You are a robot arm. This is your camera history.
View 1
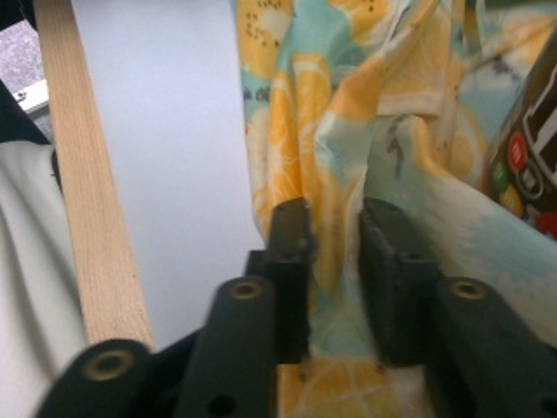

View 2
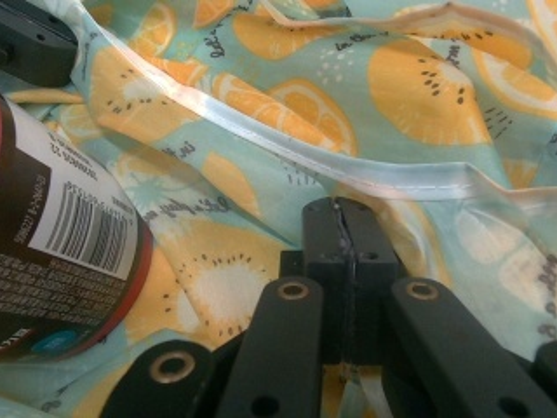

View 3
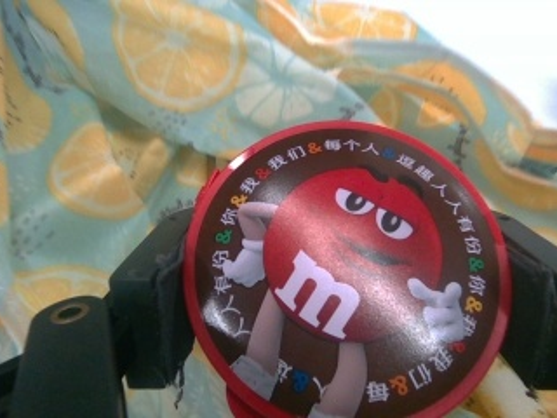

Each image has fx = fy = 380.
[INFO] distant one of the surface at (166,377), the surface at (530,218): The surface at (530,218).
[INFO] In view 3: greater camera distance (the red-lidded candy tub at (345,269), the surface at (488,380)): The surface at (488,380).
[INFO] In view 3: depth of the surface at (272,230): 7.7cm.
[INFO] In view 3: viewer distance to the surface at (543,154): 13.2cm.
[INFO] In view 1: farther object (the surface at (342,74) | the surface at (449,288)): The surface at (342,74).
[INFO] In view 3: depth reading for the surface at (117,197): 14.4cm.
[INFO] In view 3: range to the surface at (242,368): 6.8cm.
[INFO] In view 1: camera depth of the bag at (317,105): 10.4cm.
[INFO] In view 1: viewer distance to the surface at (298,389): 8.6cm.
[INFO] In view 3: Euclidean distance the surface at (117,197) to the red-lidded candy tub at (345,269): 10.3cm.
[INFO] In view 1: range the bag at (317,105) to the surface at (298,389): 7.2cm.
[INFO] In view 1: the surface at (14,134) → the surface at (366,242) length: 34.5cm.
